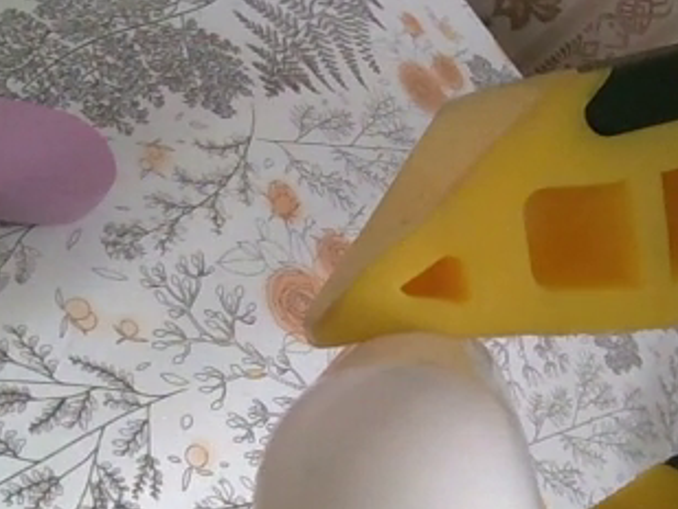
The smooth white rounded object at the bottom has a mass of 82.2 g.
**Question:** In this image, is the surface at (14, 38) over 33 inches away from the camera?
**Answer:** No.

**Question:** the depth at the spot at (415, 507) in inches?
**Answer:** It's roughly 2.3 inches from the lens.

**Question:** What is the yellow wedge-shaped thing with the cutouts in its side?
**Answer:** A gripper finger

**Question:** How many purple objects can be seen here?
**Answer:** Just one

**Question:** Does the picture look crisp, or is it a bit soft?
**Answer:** A bit soft

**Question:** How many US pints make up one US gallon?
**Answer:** There are eight US pints in one US gallon.

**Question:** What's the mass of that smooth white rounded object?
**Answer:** 82.2 g

